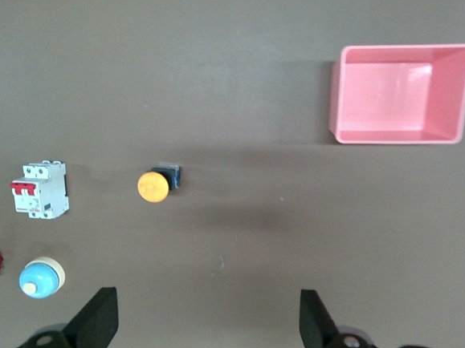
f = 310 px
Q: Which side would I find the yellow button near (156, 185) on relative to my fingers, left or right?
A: left
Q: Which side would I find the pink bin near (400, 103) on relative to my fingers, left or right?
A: right
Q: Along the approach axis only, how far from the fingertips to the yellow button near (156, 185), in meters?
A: about 0.230 m
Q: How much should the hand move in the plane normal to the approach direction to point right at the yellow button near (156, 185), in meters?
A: left by 0.082 m / up by 0.033 m
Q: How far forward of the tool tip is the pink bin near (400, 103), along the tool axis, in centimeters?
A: about 27.5 cm
